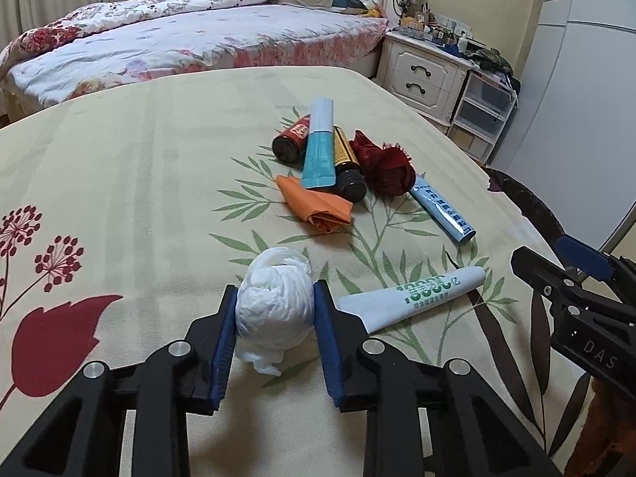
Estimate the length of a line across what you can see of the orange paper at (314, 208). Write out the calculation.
Real size ≈ 4.6 cm
Edge pixels: (282, 194), (350, 223)
Size in pixels = √((350 - 282)² + (223 - 194)²) = 74 px
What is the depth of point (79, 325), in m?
0.120
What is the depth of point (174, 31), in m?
0.657
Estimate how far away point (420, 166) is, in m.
0.235
